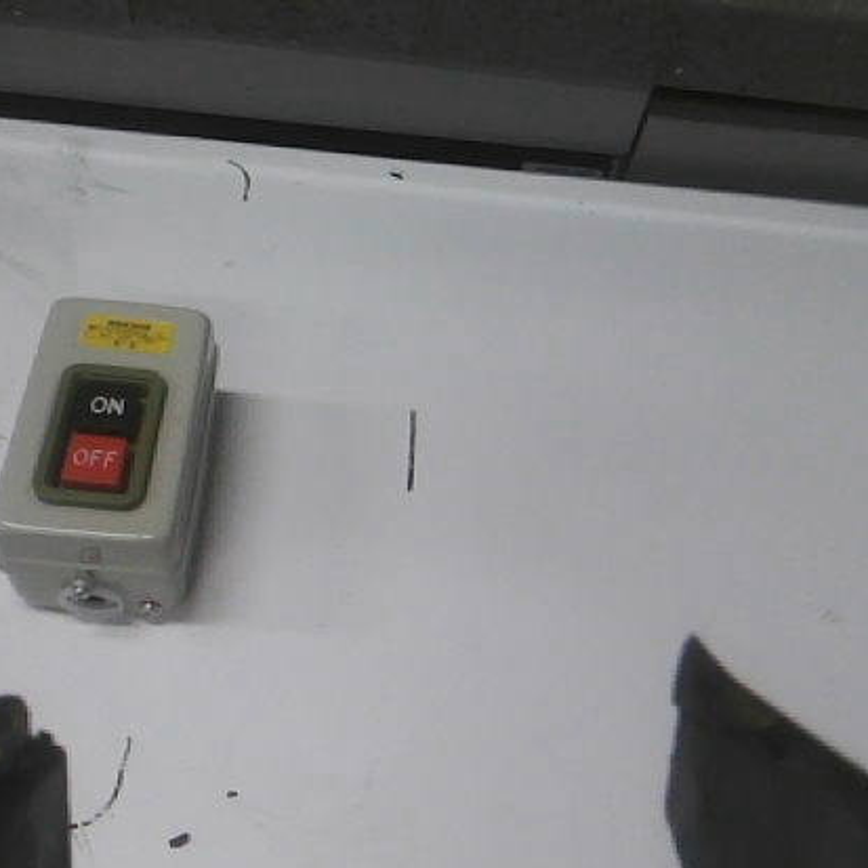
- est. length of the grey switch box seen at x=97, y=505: 4.2 inches
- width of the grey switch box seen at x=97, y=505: 2.4 inches
